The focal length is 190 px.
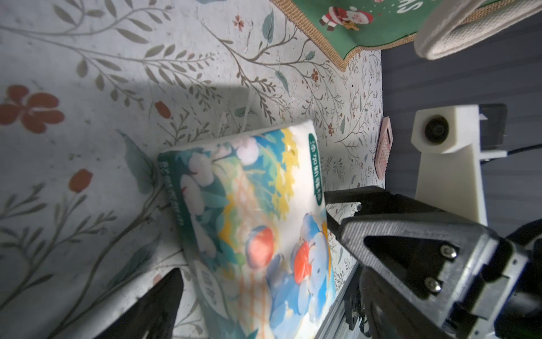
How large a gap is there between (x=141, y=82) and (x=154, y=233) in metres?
0.08

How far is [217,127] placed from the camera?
0.13 meters

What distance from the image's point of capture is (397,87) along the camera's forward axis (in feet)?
1.81

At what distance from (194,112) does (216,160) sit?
2.36 inches

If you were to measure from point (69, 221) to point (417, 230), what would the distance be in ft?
0.55

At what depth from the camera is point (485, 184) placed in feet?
1.56

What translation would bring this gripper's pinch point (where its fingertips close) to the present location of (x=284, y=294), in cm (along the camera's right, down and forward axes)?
(0.7, 1.1, 0.4)

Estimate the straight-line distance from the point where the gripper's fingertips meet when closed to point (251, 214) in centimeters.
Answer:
3.4

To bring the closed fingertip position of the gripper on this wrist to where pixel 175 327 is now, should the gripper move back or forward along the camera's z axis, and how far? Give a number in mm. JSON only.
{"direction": "forward", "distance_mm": 20}

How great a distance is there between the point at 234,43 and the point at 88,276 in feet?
0.52

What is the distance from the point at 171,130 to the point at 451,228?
164 millimetres

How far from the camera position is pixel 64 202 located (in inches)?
3.13

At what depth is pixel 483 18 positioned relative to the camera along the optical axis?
156mm

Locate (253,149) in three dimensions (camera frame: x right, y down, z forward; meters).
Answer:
(-0.008, -0.008, 0.086)

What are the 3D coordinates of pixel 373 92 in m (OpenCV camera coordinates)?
(0.255, -0.176, 0.470)

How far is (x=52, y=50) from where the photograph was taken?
76 mm

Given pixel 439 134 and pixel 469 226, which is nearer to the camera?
pixel 469 226

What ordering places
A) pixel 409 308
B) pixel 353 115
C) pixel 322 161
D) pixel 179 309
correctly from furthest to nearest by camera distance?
1. pixel 353 115
2. pixel 322 161
3. pixel 179 309
4. pixel 409 308

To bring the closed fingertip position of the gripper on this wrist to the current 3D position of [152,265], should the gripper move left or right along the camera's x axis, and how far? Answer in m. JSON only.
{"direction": "left", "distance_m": 0.066}

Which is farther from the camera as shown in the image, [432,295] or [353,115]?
[353,115]

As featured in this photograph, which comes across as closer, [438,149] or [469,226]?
[469,226]

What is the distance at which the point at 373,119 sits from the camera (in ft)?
1.55

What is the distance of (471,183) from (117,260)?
0.726ft

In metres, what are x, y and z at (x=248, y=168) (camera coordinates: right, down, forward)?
(-0.010, 0.000, 0.084)

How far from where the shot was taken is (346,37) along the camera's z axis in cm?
26.3

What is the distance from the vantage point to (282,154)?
0.324ft

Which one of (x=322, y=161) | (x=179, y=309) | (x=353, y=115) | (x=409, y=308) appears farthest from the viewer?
(x=353, y=115)
